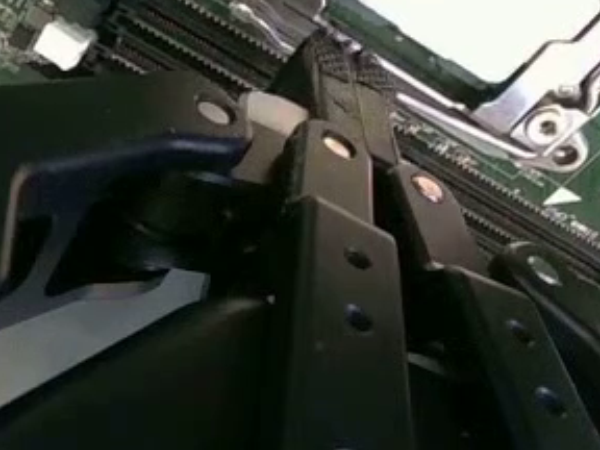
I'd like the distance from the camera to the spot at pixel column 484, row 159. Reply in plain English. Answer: 18.8 centimeters from the camera.
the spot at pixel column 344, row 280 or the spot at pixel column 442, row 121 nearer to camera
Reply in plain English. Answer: The spot at pixel column 344, row 280 sits closer.
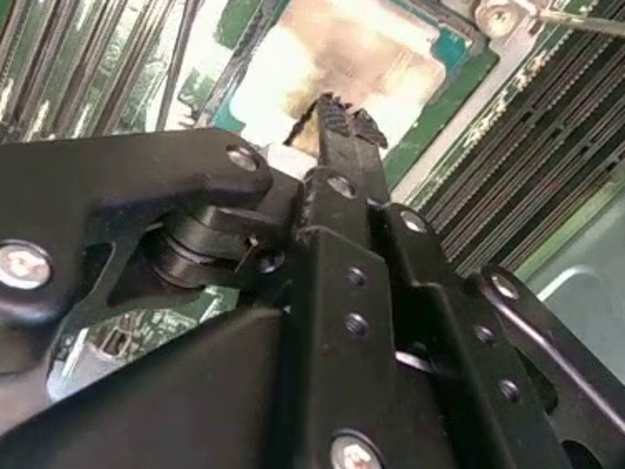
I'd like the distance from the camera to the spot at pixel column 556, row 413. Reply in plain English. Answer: 10.5 centimeters from the camera.
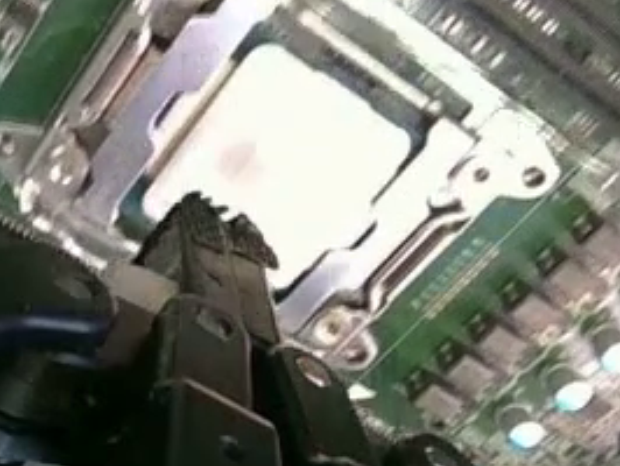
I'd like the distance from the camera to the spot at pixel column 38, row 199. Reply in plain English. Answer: 18.8 centimeters from the camera.
